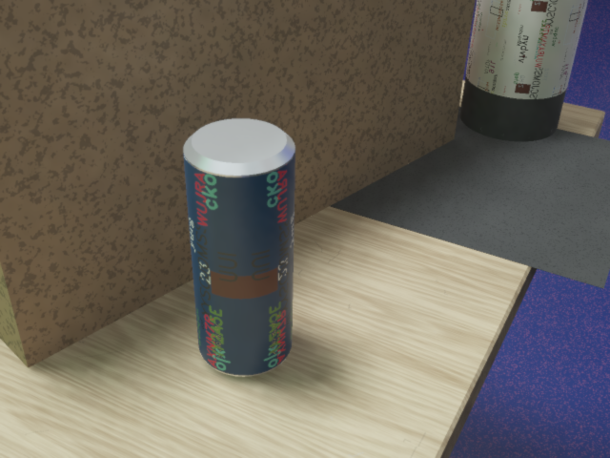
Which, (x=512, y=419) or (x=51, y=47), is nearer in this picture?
(x=51, y=47)

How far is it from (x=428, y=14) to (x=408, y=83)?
5.1cm

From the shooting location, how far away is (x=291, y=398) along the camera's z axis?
0.395 m

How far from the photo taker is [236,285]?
1.199ft

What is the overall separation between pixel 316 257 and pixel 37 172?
201 millimetres

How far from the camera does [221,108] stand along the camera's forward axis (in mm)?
431

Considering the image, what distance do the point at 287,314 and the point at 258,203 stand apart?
80 millimetres

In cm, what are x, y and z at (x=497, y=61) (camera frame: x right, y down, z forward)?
(15.9, -13.9, 61.4)

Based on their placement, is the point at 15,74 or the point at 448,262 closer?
the point at 15,74

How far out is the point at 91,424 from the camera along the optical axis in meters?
0.377

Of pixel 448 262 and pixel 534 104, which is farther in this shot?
pixel 534 104

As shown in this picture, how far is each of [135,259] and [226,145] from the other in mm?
121

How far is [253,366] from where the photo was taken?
0.398 metres

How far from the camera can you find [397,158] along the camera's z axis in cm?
59.2

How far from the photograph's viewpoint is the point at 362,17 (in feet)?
1.600

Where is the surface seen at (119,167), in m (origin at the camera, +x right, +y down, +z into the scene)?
(-0.099, -0.033, 0.395)

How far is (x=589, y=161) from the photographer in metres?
0.617

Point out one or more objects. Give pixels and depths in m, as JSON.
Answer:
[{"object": "can", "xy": [242, 242], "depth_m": 0.351}]
